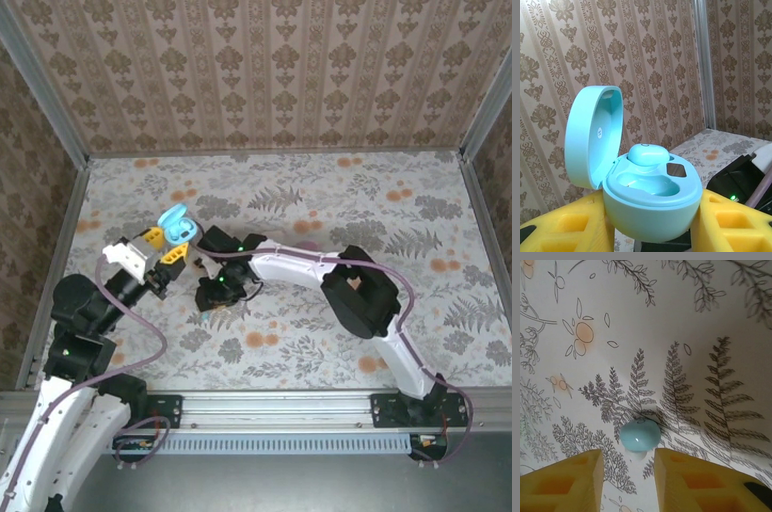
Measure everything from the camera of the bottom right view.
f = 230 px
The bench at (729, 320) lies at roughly 82 millimeters from the camera.
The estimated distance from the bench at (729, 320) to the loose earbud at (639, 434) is 63 millimeters.
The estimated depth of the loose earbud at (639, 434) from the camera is 107 millimeters.
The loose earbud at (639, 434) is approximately 20 millimeters in width.
